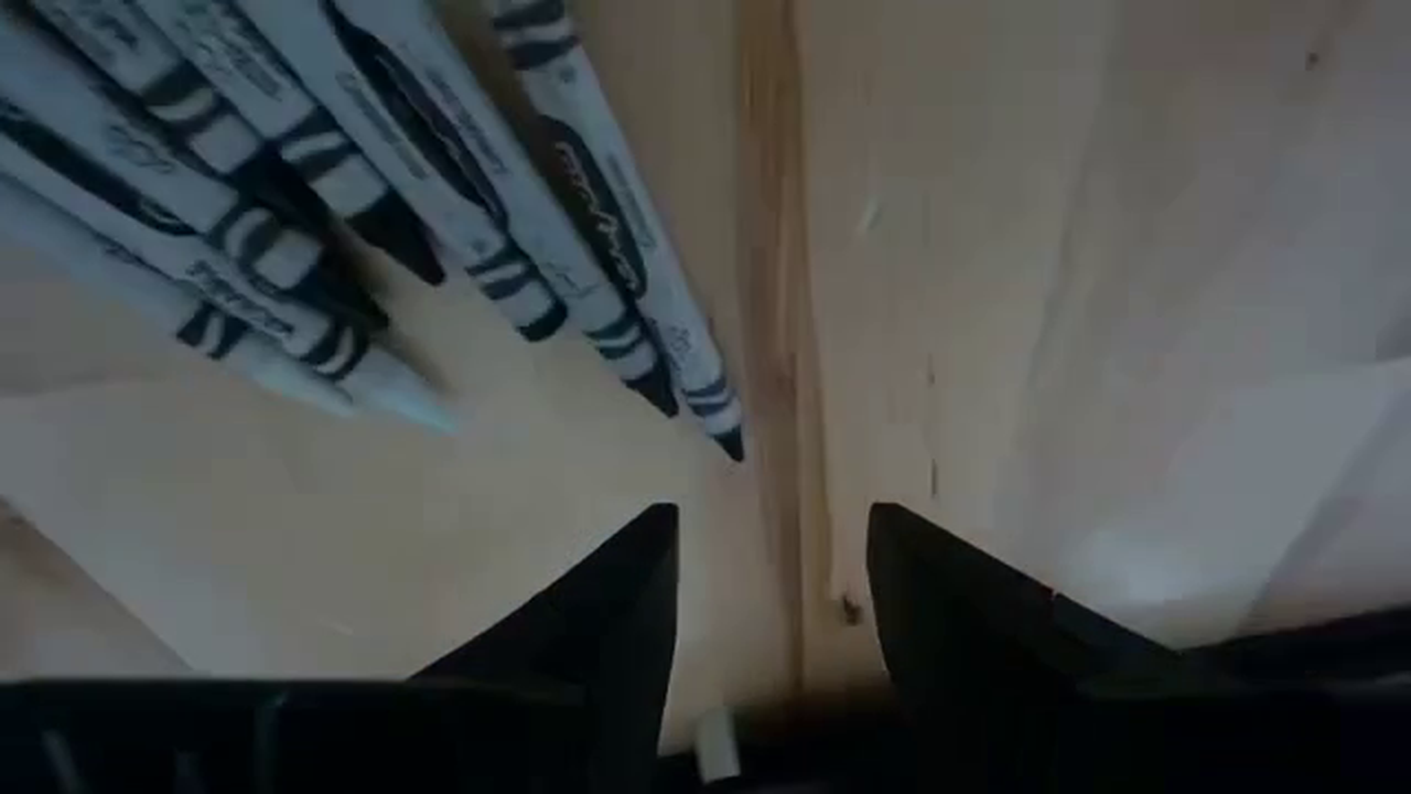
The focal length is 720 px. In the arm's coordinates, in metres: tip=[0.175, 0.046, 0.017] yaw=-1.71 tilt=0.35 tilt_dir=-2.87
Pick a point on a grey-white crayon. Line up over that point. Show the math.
Grey-white crayon: at (408, 157)
Going straight down, the gripper lands at: (749, 411)
Gap right in the image ≈ -0.047 m
Gap up in the image ≈ 0.051 m
Image right, in the arm's axes = (cos(yaw), sin(yaw)) = (cos(-1.71), sin(-1.71)) = (-0.139, -0.990)
Image up, in the arm's axes = (-sin(yaw), cos(yaw)) = (0.990, -0.139)
Move = gap right * image right + gap up * image up = -0.047 * (-0.139, -0.990) + 0.051 * (0.990, -0.139) = (0.057, 0.039) m
Goal = tip + move = (0.175, 0.046) + (0.057, 0.039) = (0.232, 0.085) m
Distance to move = sqrt(0.057^2 + 0.039^2) = 0.069 m
Lined up before moving (within 0.02 m)? 0.069 >= 0.02, so no
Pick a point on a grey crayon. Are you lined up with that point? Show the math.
Grey crayon: at (60, 106)
Going straight down, the gripper lands at: (749, 411)
Gap right in the image ≈ -0.082 m
Gap up in the image ≈ 0.059 m
Image right, in the arm's axes = (cos(yaw), sin(yaw)) = (cos(-1.71), sin(-1.71)) = (-0.139, -0.990)
Image up, in the arm's axes = (-sin(yaw), cos(yaw)) = (0.990, -0.139)
Move = gap right * image right + gap up * image up = -0.082 * (-0.139, -0.990) + 0.059 * (0.990, -0.139) = (0.070, 0.073) m
Goal = tip + move = (0.175, 0.046) + (0.070, 0.073) = (0.245, 0.119) m
Distance to move = sqrt(0.070^2 + 0.073^2) = 0.101 m
Lined up (within 0.02 m)? 0.101 >= 0.02, so no
